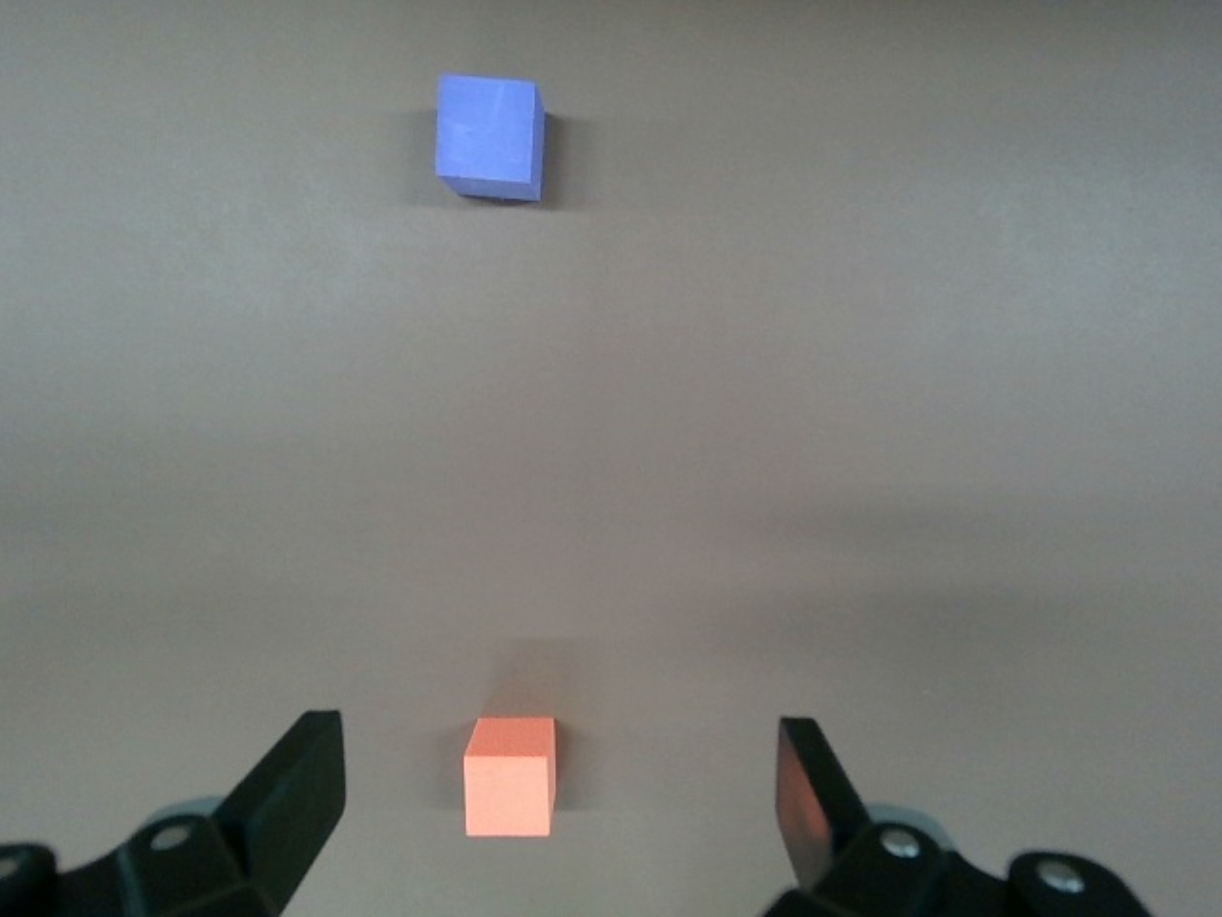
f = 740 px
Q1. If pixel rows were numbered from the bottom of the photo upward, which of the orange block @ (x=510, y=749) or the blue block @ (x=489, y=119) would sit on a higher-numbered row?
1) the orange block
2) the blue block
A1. 2) the blue block

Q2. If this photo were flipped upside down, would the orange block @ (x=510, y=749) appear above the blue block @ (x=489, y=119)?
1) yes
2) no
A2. 1) yes

